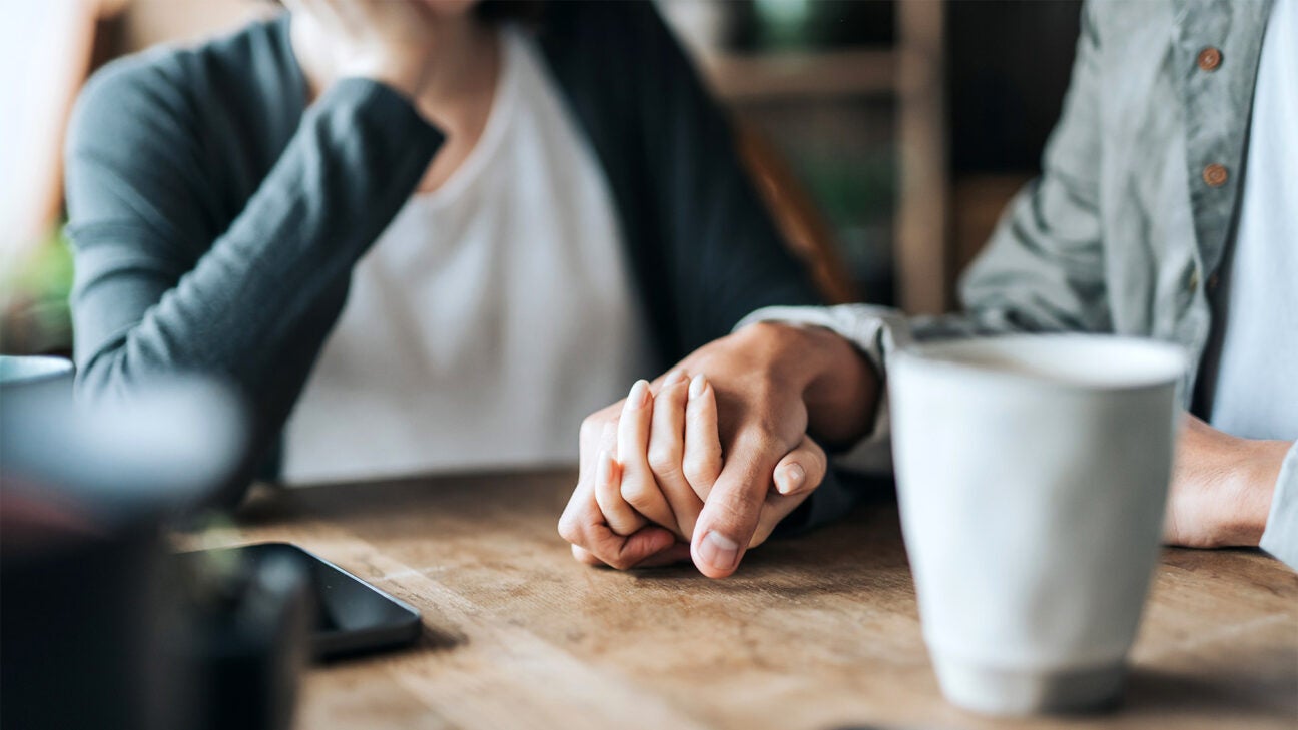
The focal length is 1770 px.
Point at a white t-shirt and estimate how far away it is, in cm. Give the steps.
Position in the image: (481, 309)
Endpoints: (372, 477), (582, 134)
Size in the image = sqrt((582 - 372)^2 + (477 - 134)^2) = 402 px
Actual size: about 28.3 cm
Depth = focal length * actual size / size in the image = 1770 * 28.3 / 402 = 124.6 cm
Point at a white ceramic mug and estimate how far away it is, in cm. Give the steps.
Position in the image: (1034, 510)
Endpoints: (1023, 712), (1042, 335)
Size in the image = sqrt((1042 - 1023)^2 + (712 - 335)^2) = 377 px
Actual size: about 11.9 cm
Depth = focal length * actual size / size in the image = 1770 * 11.9 / 377 = 55.9 cm
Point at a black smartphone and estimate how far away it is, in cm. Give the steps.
Position in the image: (333, 598)
Endpoints: (182, 554), (413, 639)
Size in the image = sqrt((413 - 182)^2 + (639 - 554)^2) = 246 px
Actual size: about 9.3 cm
Depth = focal length * actual size / size in the image = 1770 * 9.3 / 246 = 66.9 cm
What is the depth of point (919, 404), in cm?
55.9
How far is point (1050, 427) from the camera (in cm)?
54.5
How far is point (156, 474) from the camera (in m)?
0.542
